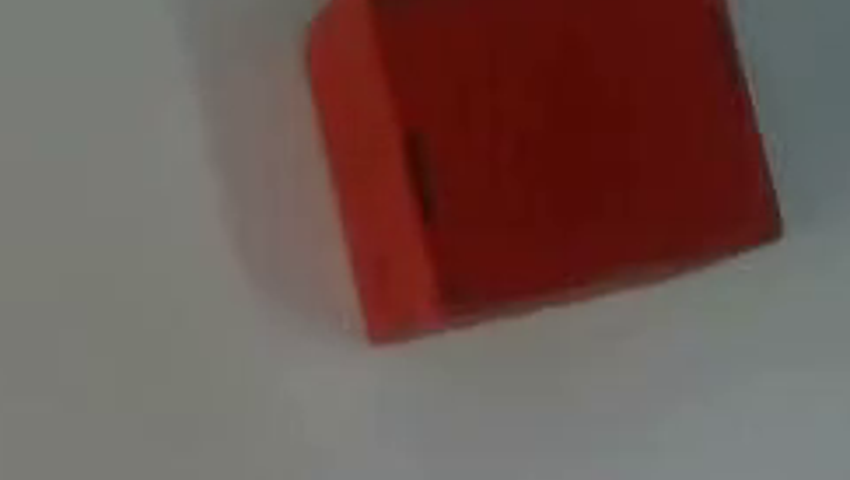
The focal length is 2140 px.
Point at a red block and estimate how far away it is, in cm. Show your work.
Position in the image: (529, 92)
Edges: (330, 160), (739, 62)
Apparent size = √((739 - 330)² + (160 - 62)²) = 421 px
Actual size ≈ 6.0 cm
Distance from the camera = focal length × actual size / apparent size = 2140 × 6.0 / 421 = 30.5 cm
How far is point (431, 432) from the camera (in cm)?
31.4
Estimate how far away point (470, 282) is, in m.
0.273
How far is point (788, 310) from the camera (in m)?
0.331
